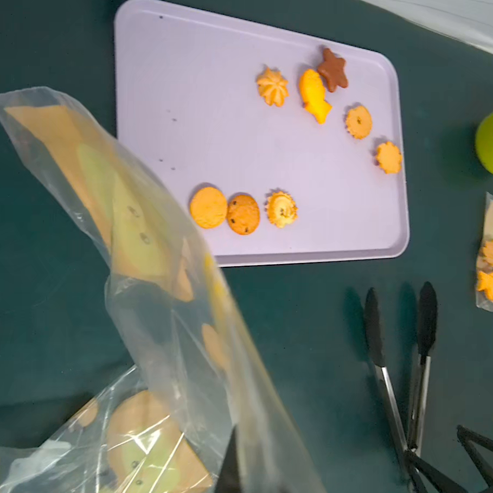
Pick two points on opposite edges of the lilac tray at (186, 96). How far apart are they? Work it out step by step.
Real size ≈ 27.3 cm
Opposite edges: (257, 22), (266, 264)
Size in the image = √((266 - 257)² + (264 - 22)²) = 242 px
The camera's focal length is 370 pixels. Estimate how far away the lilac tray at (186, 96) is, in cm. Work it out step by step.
Distance = focal length · real size / size in the image = 370 · 27.3 / 242 = 41.7 cm
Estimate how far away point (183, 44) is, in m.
0.41
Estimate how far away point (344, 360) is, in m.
0.46
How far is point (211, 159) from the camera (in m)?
0.41
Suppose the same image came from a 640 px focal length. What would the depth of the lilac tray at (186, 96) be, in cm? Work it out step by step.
Distance = focal length · real size / size in the image = 640 · 27.3 / 242 = 72.2 cm
